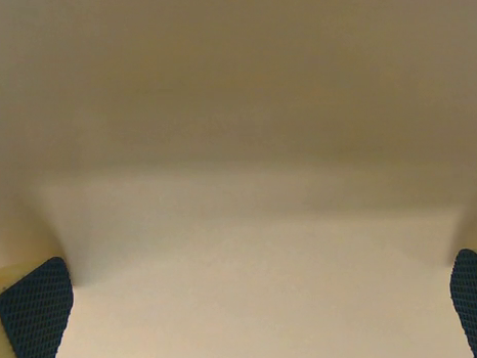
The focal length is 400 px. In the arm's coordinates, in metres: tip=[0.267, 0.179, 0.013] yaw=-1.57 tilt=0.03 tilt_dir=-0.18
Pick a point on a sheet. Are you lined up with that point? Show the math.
Sheet: pixel (255, 80)
Where the gripper would land: (260, 260)
Error right in the image ≈ 0.000 m
Error up in the image ≈ 0.046 m
Image right, in the arm's axes = (cos(yaw), sin(yaw)) = (cos(-1.57), sin(-1.57)) = (0.001, -1.000)
Image up, in the arm's axes = (-sin(yaw), cos(yaw)) = (1.000, 0.001)
Move = error right × image right + error up × image up = 0.000 × (0.001, -1.000) + 0.046 × (1.000, 0.001) = (0.046, 0.000) m
New position = tip + move = (0.267, 0.179) + (0.046, 0.000) = (0.313, 0.179) m
Distance to move = √(0.046² + 0.000²) = 0.046 m
Lined up (within 0.02 m)? 0.046 ≥ 0.02, so no
